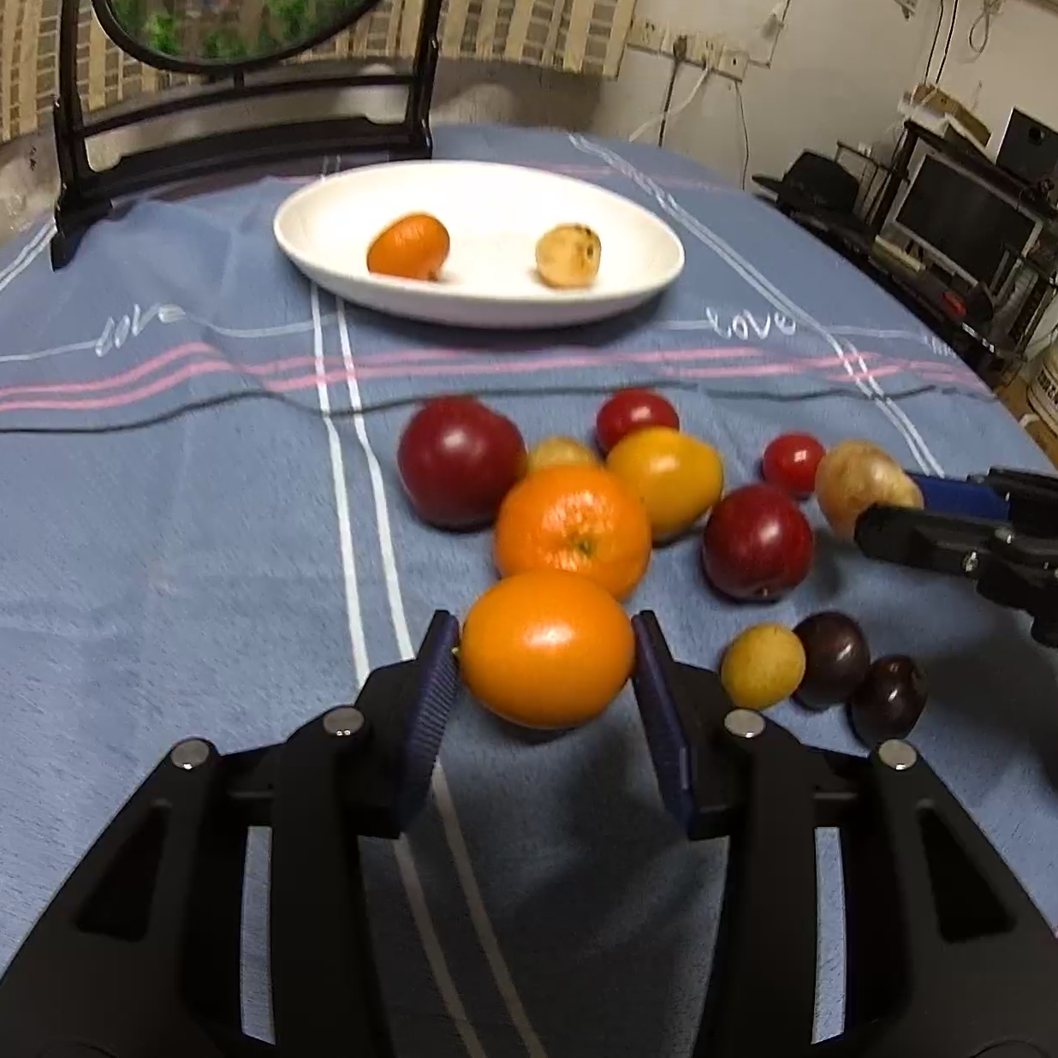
- Before I do anything, I need to know how wide the orange at (x=543, y=657) is.
[A] 0.038 meters
[B] 0.072 meters
[C] 0.269 meters
[D] 0.140 meters
- A
- Could you check which is nearer to the camera, the orange at (x=543, y=657) or the white plate at (x=496, y=213)?
[A] the orange
[B] the white plate
- A
- Estimate the distance between the camera and the tan speckled fruit at (x=567, y=252).
[A] 0.264 meters
[B] 0.124 meters
[C] 0.563 meters
[D] 1.199 meters
- A
- Kindly provide the distance between the orange at (x=543, y=657) and the tan speckled fruit at (x=567, y=252).
[A] 0.053 meters
[B] 0.230 meters
[C] 0.110 meters
- B
